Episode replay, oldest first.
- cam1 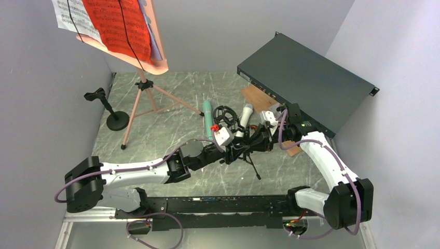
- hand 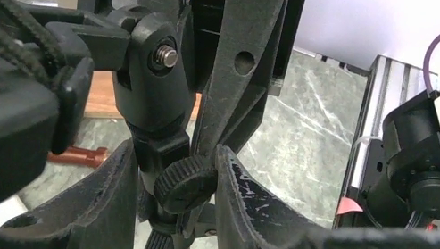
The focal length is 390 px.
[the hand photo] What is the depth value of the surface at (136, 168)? About 129 millimetres
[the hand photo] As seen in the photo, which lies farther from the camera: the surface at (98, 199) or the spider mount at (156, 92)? The spider mount at (156, 92)
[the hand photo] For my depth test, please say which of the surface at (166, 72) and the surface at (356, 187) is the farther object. The surface at (356, 187)
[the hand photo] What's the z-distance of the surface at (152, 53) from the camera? About 110 millimetres
